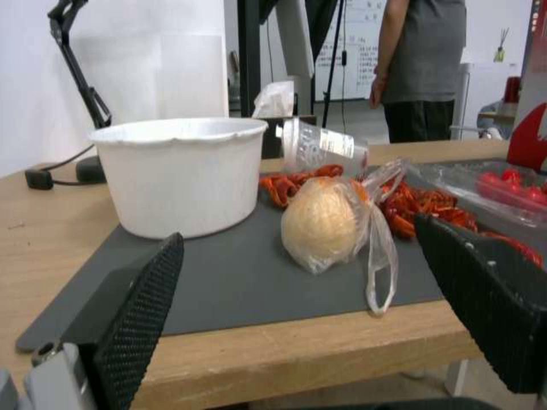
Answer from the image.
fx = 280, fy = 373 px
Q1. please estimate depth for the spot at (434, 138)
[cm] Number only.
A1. 132

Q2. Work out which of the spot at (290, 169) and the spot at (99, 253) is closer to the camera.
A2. spot at (99, 253)

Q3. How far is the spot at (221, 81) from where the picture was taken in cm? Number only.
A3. 75

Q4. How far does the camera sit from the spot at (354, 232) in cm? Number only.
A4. 29

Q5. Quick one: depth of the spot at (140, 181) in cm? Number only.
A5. 32

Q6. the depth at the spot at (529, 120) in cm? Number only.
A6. 57

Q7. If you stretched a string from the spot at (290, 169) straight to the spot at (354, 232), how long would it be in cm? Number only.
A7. 23

